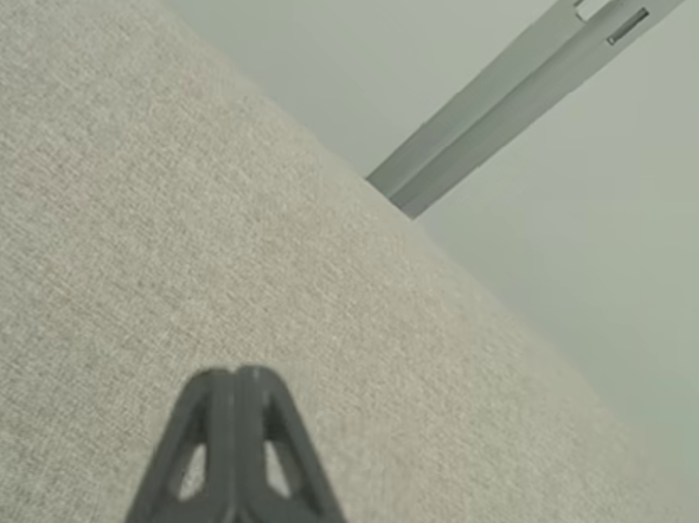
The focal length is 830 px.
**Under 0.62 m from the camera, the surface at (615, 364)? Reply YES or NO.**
NO

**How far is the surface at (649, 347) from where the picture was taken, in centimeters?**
Relative to the camera, the surface at (649, 347) sits at a depth of 87.5 cm.

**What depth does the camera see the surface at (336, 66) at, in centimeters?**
In this image, the depth of the surface at (336, 66) is roughly 72.4 cm.

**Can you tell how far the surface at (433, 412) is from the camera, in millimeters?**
Looking through the camera, the surface at (433, 412) is about 306 mm away.

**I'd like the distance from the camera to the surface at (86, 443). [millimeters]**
Measured from the camera, the surface at (86, 443) is 182 mm away.

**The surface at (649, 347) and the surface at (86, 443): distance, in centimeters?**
Measured point to point, the surface at (649, 347) and the surface at (86, 443) are 78.1 cm apart.

